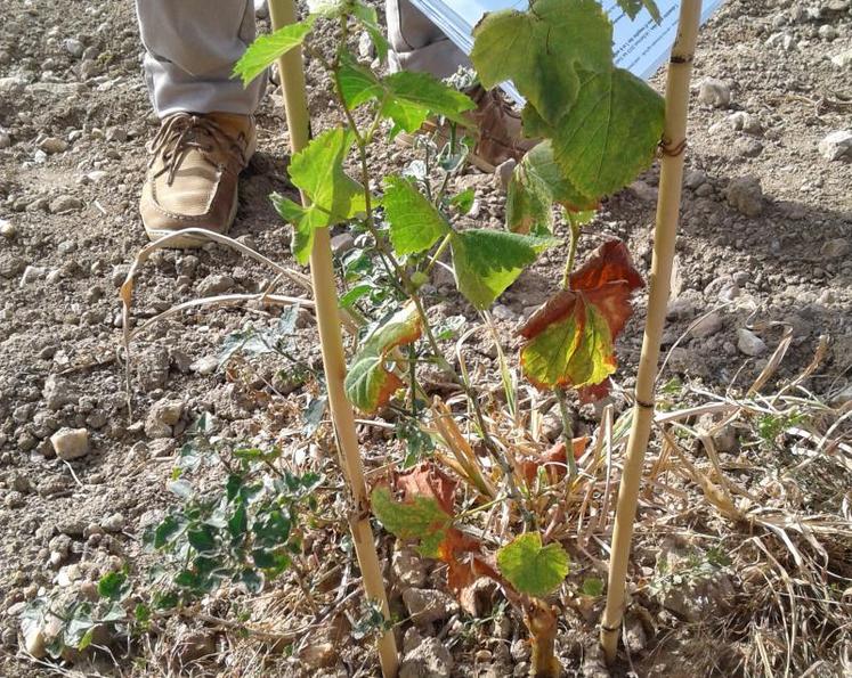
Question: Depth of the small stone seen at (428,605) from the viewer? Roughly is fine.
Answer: 1.11 m.

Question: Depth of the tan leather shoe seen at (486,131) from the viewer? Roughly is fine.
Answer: 1.61 m.

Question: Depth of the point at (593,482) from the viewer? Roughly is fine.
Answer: 1.11 m.

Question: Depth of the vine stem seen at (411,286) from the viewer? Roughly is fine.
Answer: 0.91 m.

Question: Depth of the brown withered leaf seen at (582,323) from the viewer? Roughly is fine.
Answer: 0.93 m.

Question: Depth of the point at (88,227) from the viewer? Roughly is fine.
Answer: 1.59 m.

